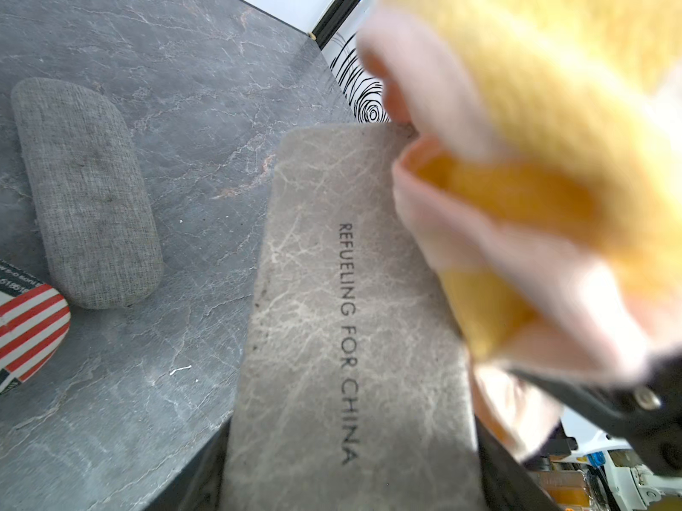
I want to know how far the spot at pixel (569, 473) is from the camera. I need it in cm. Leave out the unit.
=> 57.4
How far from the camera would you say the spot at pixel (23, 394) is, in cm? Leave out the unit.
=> 16.7
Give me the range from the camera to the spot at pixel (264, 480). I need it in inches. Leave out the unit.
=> 2.8
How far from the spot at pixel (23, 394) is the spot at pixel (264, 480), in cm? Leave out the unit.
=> 18.7
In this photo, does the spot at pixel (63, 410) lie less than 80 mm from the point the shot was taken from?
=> No
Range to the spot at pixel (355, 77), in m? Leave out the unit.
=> 0.699
